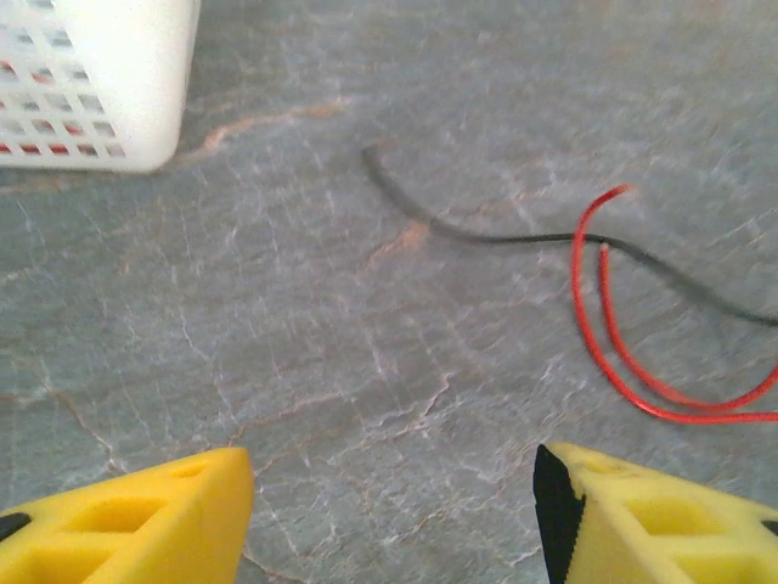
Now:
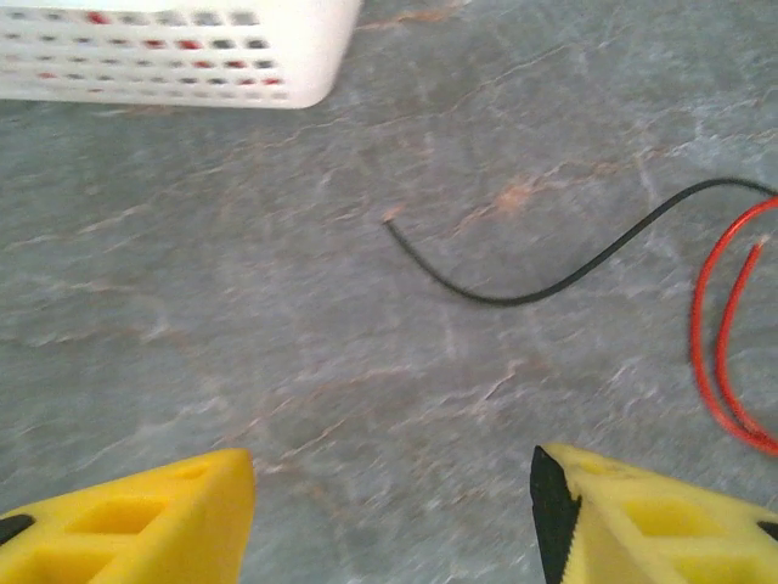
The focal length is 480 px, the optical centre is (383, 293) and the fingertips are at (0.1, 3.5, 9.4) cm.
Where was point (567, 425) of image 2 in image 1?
[513, 427]
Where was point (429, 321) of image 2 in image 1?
[354, 346]
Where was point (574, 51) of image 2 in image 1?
[441, 131]
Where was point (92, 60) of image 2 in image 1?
out of view
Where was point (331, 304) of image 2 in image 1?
[248, 342]
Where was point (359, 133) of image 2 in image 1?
[263, 195]
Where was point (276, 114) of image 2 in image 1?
[179, 183]
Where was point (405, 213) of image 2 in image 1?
[316, 255]
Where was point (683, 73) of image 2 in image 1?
[529, 142]
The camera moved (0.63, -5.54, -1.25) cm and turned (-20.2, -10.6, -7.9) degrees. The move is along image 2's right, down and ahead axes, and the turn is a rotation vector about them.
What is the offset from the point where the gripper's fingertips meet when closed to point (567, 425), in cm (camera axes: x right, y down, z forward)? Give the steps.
In image 1: (513, 427)
Lens distortion: small
With the camera's turn undone = (513, 427) rotated by (20.2, 10.6, 7.9) degrees = (598, 281)
Shift in y = 281 - 425 = -144 px
Pixels from centre = 281 - 293 = -12 px
Depth = (focal length × move down - pixels from centre × move ahead) / shift = (480 × (-5.54) - (-12) × (-1.25)) / (-144) = (-2659.2 - 15) / (-144) = -2674.2 / (-144) = 18.6 cm
Right of the camera = (x - centre x) × depth / focal length = (567 - 383) × 18.6 / 480 = 7.1 cm
Down from the camera = (y - centre y) × depth / focal length = (425 - 293) × 18.6 / 480 = 5.1 cm
Offset = (right, down, depth) - fingertips = (7.1, 5.1, 18.6) - (0.1, 3.5, 9.4) = (7.0, 1.6, 9.2) cm
Is that point where the fingertips would close? no
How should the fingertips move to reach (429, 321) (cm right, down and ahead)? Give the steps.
In image 1: (354, 346)
Lens distortion: small
With the camera's turn undone = (354, 346) rotated by (20.2, 10.6, 7.9) degrees = (449, 176)
Shift in y = 176 - 321 = -145 px
Pixels from centre = 176 - 293 = -117 px
Depth = (focal length × move down - pixels from centre × move ahead) / shift = (480 × (-5.54) - (-117) × (-1.25)) / (-145) = (-2659.2 - 146.25) / (-145) = -2805.45 / (-145) = 19.3 cm
Right of the camera = (x - centre x) × depth / focal length = (429 - 383) × 19.3 / 480 = 1.8 cm
Down from the camera = (y - centre y) × depth / focal length = (321 - 293) × 19.3 / 480 = 1.1 cm
Offset = (right, down, depth) - fingertips = (1.8, 1.1, 19.3) - (0.1, 3.5, 9.4) = (1.7, -2.4, 9.9) cm
Is that point where the fingertips would close? no
